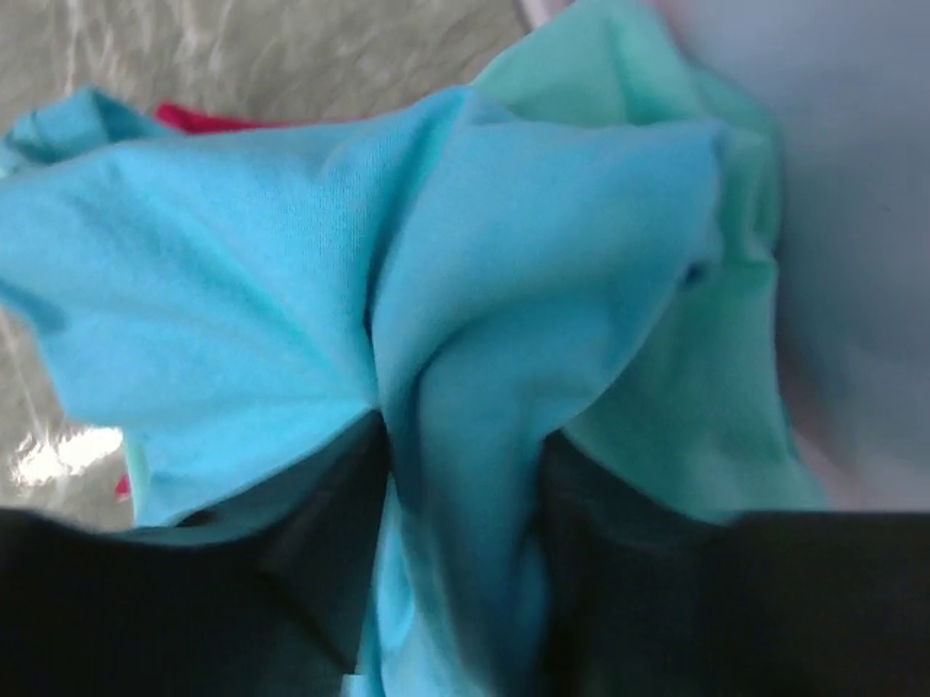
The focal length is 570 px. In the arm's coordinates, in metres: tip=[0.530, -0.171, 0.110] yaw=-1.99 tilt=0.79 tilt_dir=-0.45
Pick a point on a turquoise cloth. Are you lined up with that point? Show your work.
Turquoise cloth: at (457, 265)
Where the gripper would land if lowered vertically: (456, 416)
Error right in the image ≈ 0.001 m
Error up in the image ≈ 0.038 m
Image right, in the arm's axes = (cos(yaw), sin(yaw)) = (cos(-1.99), sin(-1.99)) = (-0.407, -0.913)
Image up, in the arm's axes = (-sin(yaw), cos(yaw)) = (0.913, -0.407)
Move = error right * image right + error up * image up = 0.001 * (-0.407, -0.913) + 0.038 * (0.913, -0.407) = (0.034, -0.016) m
Target = tip + move = (0.530, -0.171) + (0.034, -0.016) = (0.564, -0.187) m
Length of the move = sqrt(0.034^2 + (-0.016)^2) = 0.038 m
Lined up (within 0.02 m)? 0.038 >= 0.02, so no
